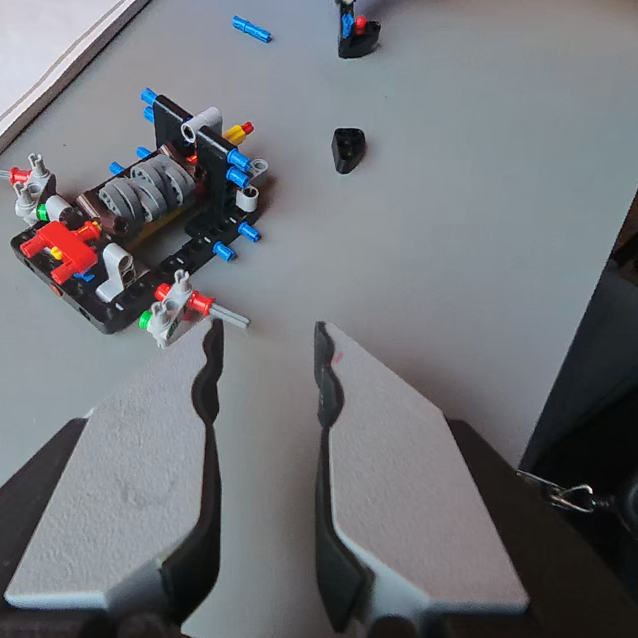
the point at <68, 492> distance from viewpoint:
72 mm.
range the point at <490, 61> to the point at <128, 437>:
324 mm.
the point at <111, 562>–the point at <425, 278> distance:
186 mm.
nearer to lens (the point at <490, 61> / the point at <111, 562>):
The point at <111, 562>.
